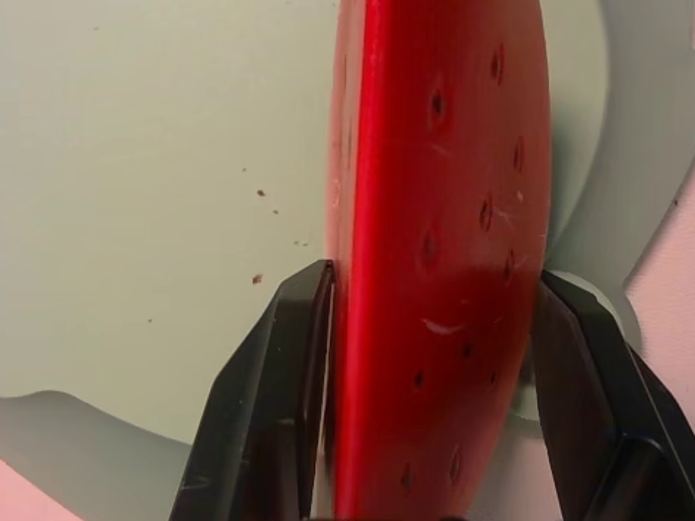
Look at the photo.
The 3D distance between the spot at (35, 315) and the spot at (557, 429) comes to 136 mm.
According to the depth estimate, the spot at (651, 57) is 120 mm from the camera.
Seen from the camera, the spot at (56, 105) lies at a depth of 155 mm.
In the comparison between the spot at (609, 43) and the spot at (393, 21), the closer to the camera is the spot at (393, 21).
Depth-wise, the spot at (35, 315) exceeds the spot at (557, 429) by 60 mm.
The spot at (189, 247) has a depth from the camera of 148 mm.
